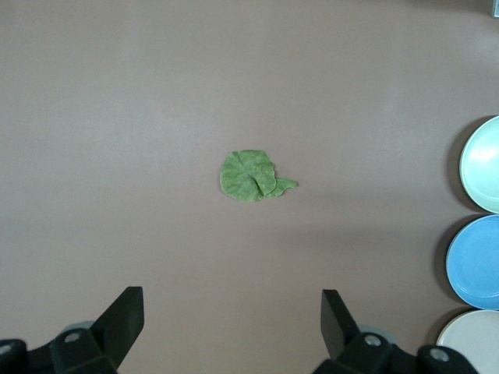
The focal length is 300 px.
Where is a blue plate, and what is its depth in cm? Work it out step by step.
Position in the image: (473, 251)
Endpoints: (472, 221), (472, 305)
Size in pixels = 305 - 221 = 84 px
Physical size ≈ 17.5 cm
Depth = focal length × physical size / size in pixels = 300 × 17.5 / 84 = 62.5 cm
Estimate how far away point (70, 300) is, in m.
0.629
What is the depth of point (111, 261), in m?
0.622
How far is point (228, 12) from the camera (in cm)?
57.6
